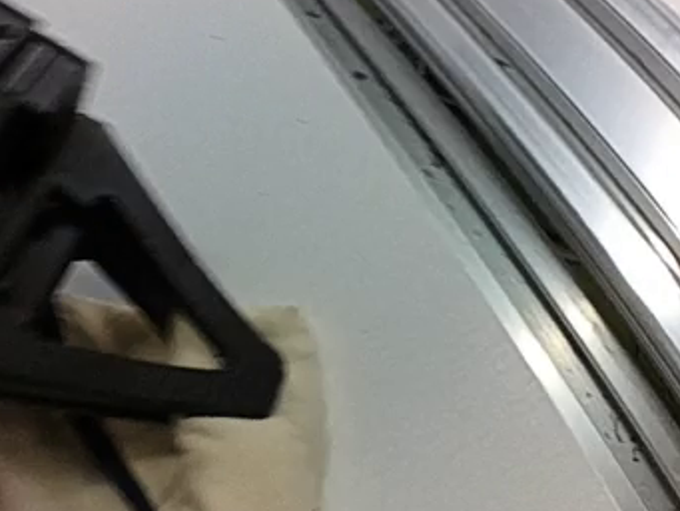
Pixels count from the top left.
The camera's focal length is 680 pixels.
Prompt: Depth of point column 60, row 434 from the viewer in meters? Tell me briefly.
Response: Approximately 0.184m.

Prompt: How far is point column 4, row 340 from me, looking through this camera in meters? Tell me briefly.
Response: The depth is 0.127m.

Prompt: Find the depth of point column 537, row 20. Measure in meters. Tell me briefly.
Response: Maybe 0.183m.

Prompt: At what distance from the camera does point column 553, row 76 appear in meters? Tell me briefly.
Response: It's roughly 0.177m from the lens.

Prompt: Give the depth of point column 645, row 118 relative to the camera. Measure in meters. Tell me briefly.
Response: Close to 0.165m.

